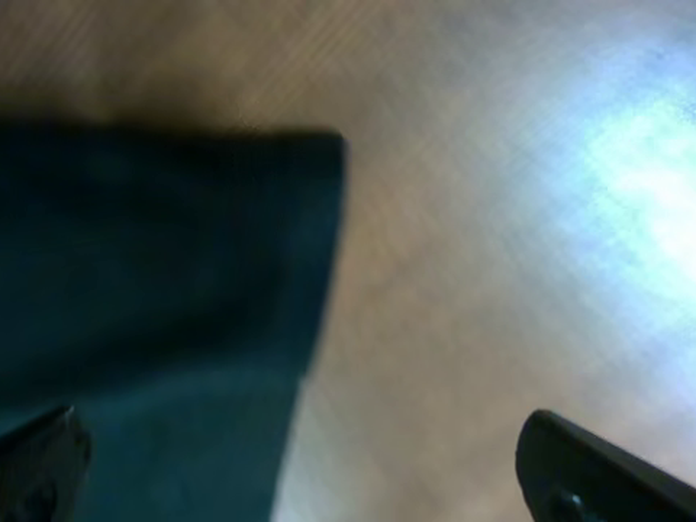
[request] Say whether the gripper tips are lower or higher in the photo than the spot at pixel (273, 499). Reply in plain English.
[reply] The gripper tips are higher in the photo.
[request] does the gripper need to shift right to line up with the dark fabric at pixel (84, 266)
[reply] Nope
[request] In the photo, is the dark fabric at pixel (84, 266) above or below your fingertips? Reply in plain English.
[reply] In the photo, the dark fabric at pixel (84, 266) is above the fingertips.
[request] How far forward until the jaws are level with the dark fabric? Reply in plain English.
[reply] Ignoring sideways offset, the dark fabric is ahead of the fingertips along the tool axis by 9.6 cm.
